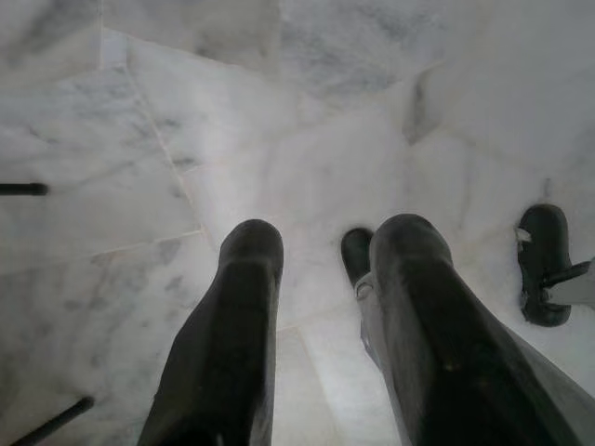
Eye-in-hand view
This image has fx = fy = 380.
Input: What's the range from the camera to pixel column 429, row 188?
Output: Along the camera's viewing axis, pixel column 429, row 188 is 57.2cm out.
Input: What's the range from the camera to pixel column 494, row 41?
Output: Along the camera's viewing axis, pixel column 494, row 41 is 55.2cm out.
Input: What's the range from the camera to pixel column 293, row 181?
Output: Along the camera's viewing axis, pixel column 293, row 181 is 58.9cm out.
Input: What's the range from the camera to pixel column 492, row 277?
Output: Along the camera's viewing axis, pixel column 492, row 277 is 57.4cm out.
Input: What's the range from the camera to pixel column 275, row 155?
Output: Along the camera's viewing axis, pixel column 275, row 155 is 58.8cm out.
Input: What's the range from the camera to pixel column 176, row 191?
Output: Along the camera's viewing axis, pixel column 176, row 191 is 60.4cm out.
